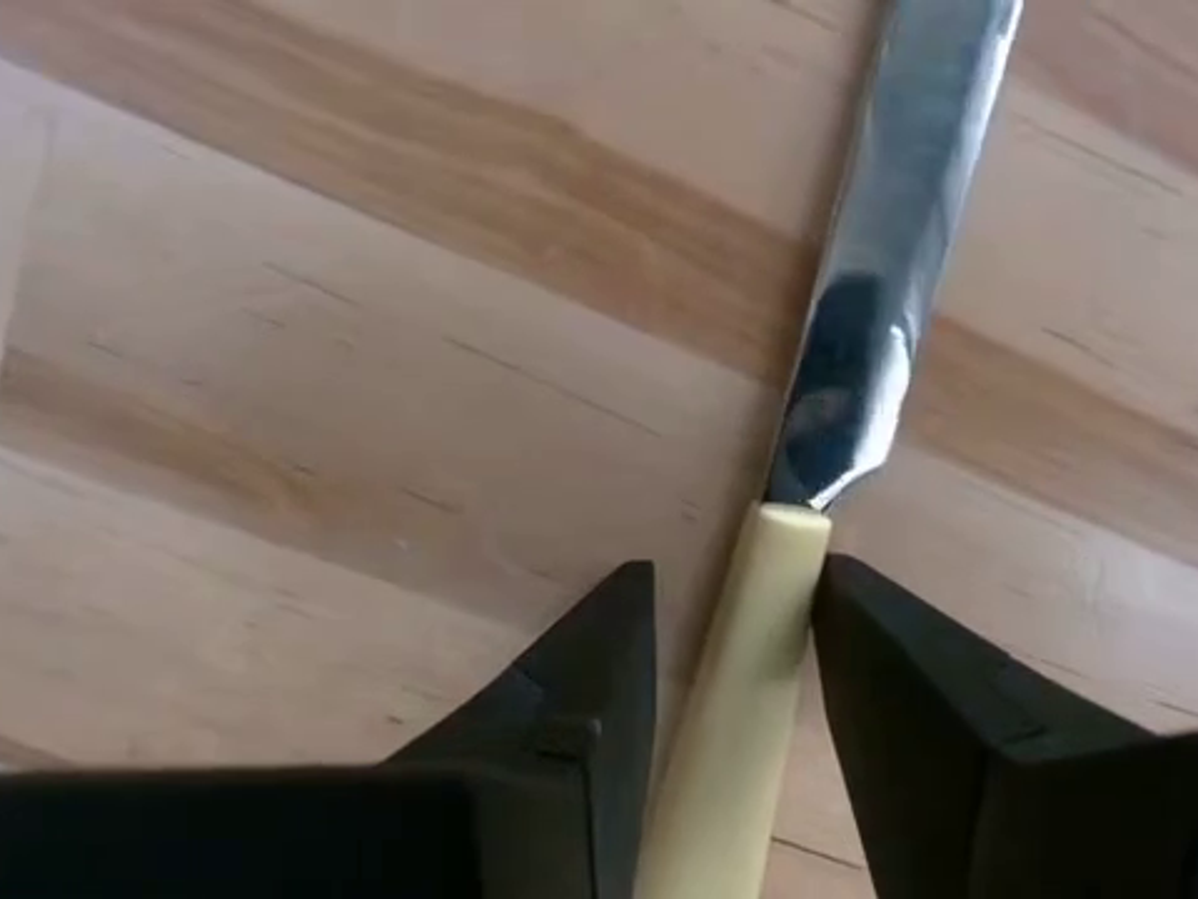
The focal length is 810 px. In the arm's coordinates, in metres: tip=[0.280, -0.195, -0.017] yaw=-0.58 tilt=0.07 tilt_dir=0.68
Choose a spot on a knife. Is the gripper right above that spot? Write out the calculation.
Knife: at (892, 225)
Where the gripper would land: (732, 587)
Offset right in the picture ≈ 0.017 m
Offset up in the picture ≈ 0.047 m
Picture right, in the arm's axes = (cos(yaw), sin(yaw)) = (cos(-0.58), sin(-0.58)) = (0.836, -0.548)
Picture up, in the arm's axes = (-sin(yaw), cos(yaw)) = (0.548, 0.836)
Move = offset right × picture right + offset up × picture up = 0.017 × (0.836, -0.548) + 0.047 × (0.548, 0.836) = (0.040, 0.030) m
Goal = tip + move = (0.280, -0.195) + (0.040, 0.030) = (0.320, -0.165) m
Distance to move = √(0.040² + 0.030²) = 0.050 m
Lined up (within 0.02 m)? 0.050 ≥ 0.02, so no
